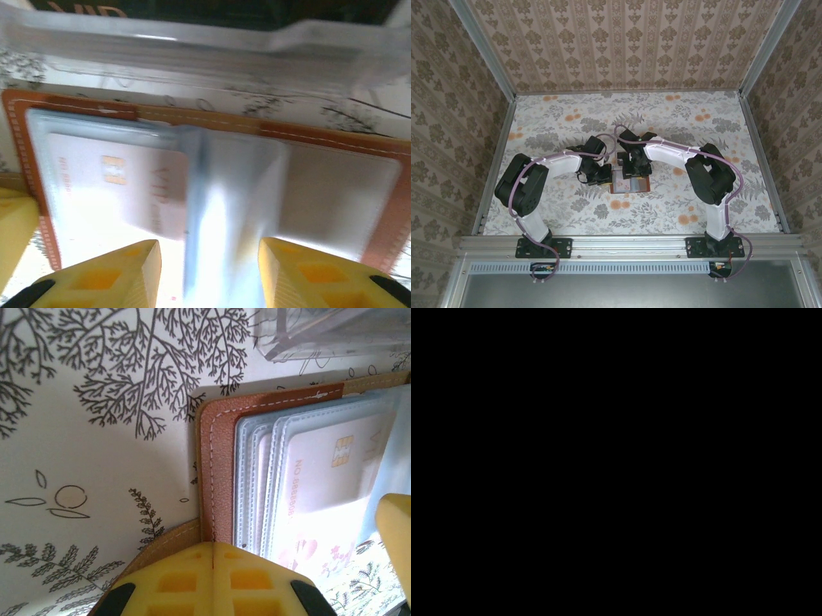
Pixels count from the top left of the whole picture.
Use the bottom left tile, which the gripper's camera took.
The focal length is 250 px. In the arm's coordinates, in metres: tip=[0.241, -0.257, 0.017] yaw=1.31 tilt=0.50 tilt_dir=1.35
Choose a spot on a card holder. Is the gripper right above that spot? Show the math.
Card holder: at (222, 469)
Spot straight below the gripper: (206, 546)
Offset right in the image ≈ 0.003 m
Offset up in the image ≈ 0.035 m
Image right, in the arm's axes = (cos(yaw), sin(yaw)) = (cos(1.31), sin(1.31)) = (0.258, 0.966)
Image up, in the arm's axes = (-sin(yaw), cos(yaw)) = (-0.966, 0.258)
Move = offset right × image right + offset up × image up = 0.003 × (0.258, 0.966) + 0.035 × (-0.966, 0.258) = (-0.033, 0.012) m
Target = tip + move = (0.241, -0.257) + (-0.033, 0.012) = (0.208, -0.245) m
Length of the move = √((-0.033)² + 0.012²) = 0.035 m
Lined up (within 0.02 m)? 0.035 ≥ 0.02, so no
